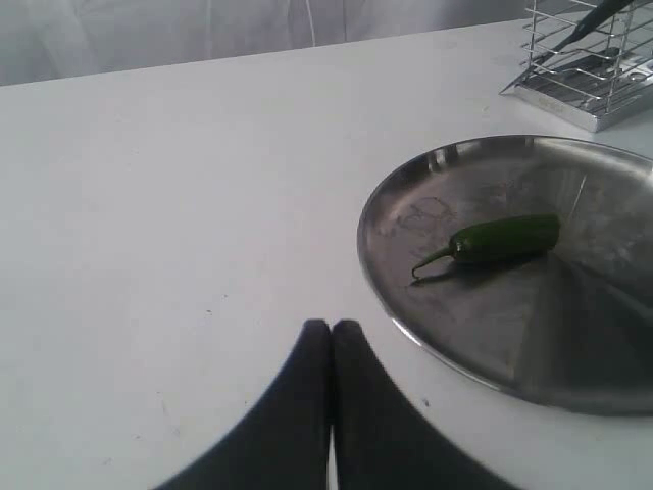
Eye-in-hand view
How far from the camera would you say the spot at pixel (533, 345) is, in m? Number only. 0.28
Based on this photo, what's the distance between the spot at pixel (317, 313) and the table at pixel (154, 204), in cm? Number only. 20
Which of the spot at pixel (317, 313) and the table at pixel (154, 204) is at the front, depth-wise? spot at pixel (317, 313)
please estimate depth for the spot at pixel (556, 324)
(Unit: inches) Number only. 11
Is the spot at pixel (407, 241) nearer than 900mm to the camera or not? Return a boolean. True
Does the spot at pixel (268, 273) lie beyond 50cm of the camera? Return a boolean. False
